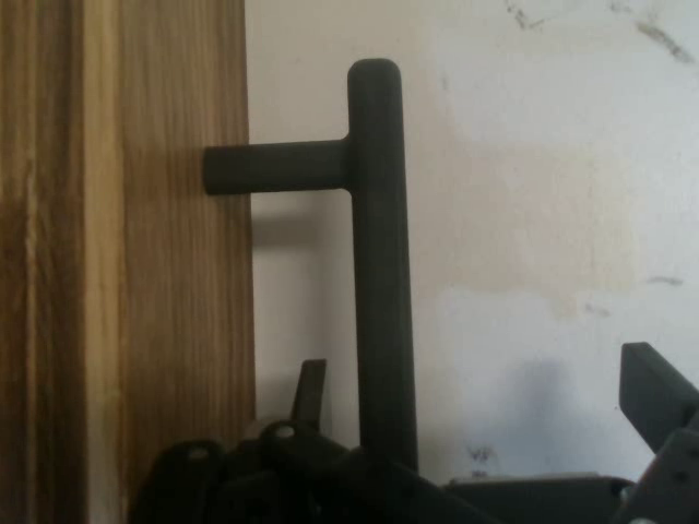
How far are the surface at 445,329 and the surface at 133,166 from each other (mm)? Approximately 137 mm.
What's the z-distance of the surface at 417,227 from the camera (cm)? About 24.1 cm.
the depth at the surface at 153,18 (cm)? 14.9 cm, roughly.
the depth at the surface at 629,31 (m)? Depth: 0.238 m.
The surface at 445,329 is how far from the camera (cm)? I'd say 23.8 cm.
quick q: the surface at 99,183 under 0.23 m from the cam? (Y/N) Y
